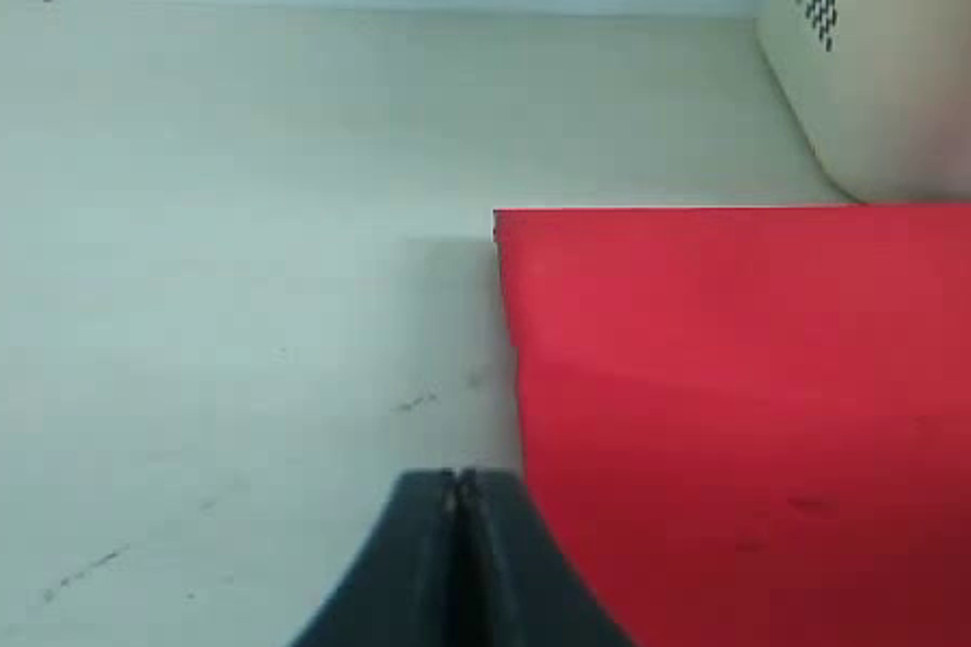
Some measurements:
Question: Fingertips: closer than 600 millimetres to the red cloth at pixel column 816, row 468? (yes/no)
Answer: Yes.

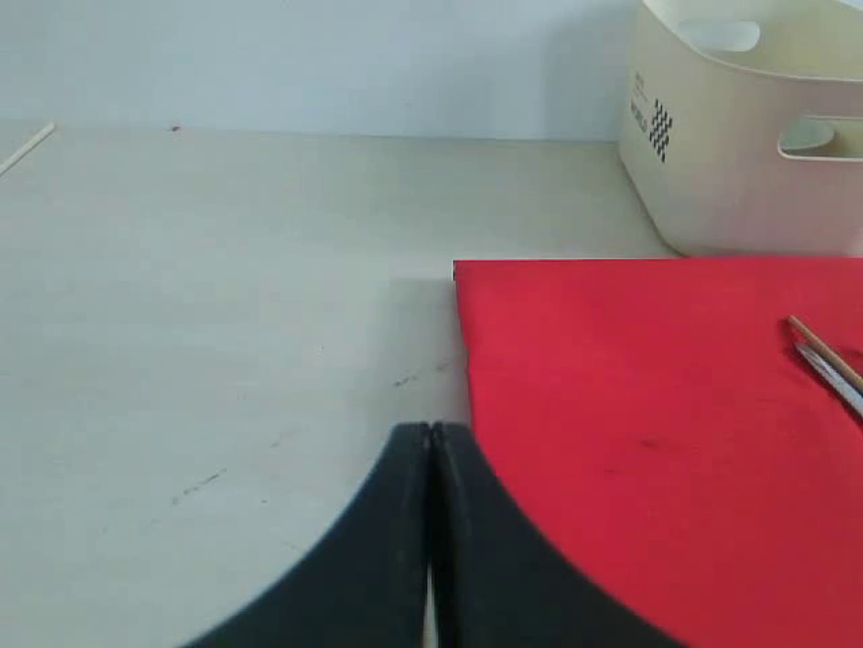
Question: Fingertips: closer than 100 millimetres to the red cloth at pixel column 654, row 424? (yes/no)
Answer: No.

